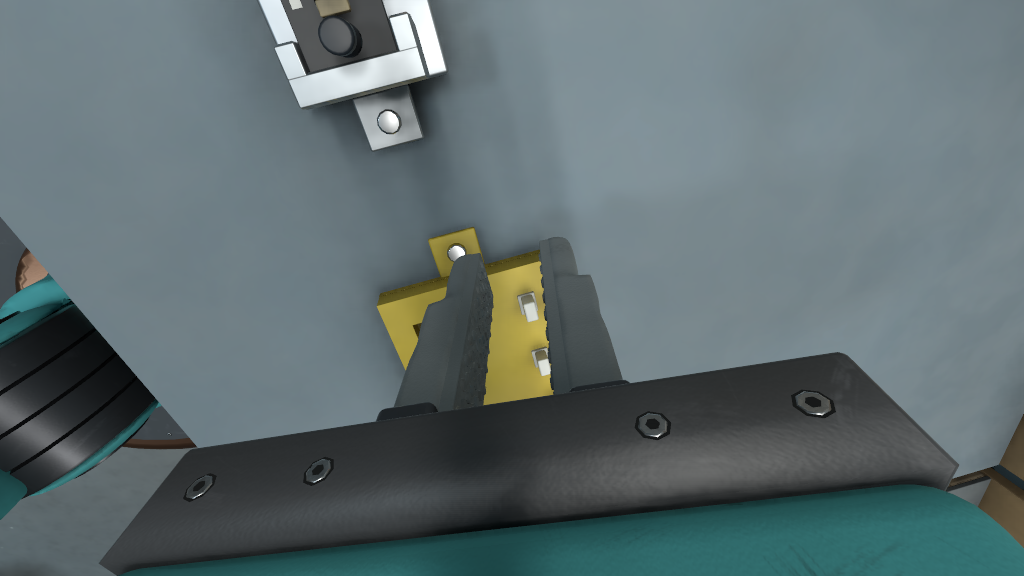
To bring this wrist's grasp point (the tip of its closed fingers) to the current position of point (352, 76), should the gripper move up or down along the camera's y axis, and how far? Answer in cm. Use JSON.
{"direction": "up", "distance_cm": 6.2}

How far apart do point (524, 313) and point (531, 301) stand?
14 millimetres

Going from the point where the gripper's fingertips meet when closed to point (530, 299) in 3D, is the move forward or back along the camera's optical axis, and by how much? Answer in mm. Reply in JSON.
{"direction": "forward", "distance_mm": 54}

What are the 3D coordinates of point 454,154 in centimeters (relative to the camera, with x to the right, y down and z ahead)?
(-2.7, -6.2, 19.1)

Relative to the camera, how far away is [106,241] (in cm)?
18.5

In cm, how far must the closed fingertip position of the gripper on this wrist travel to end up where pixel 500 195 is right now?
6.4

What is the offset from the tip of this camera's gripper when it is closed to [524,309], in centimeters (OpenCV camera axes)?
(0.5, 1.7, 5.3)

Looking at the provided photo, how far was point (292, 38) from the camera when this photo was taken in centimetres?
15.3

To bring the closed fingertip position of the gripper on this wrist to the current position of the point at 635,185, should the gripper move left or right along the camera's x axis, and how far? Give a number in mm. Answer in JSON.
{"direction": "right", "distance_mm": 62}

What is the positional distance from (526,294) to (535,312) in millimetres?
11

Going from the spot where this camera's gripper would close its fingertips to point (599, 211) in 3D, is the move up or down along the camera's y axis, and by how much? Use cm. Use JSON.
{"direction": "up", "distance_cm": 3.3}

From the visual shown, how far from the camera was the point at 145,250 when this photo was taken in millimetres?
190

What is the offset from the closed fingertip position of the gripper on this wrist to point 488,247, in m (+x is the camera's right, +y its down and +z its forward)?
(-0.013, -0.014, 0.061)

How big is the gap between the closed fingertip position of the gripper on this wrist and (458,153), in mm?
72

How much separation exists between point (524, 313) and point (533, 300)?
0.54 inches

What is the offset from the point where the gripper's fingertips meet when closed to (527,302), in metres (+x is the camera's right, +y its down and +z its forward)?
(0.006, 0.014, 0.052)

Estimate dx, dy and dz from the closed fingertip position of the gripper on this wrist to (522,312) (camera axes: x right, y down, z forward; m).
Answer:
(0.004, 0.020, 0.063)

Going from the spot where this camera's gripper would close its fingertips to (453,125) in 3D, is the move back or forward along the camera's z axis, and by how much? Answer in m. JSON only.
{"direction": "forward", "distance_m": 0.033}

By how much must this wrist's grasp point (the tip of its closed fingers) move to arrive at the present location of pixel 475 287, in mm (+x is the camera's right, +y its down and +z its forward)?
(-13, 7, -23)

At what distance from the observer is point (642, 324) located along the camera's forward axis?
25.1 cm
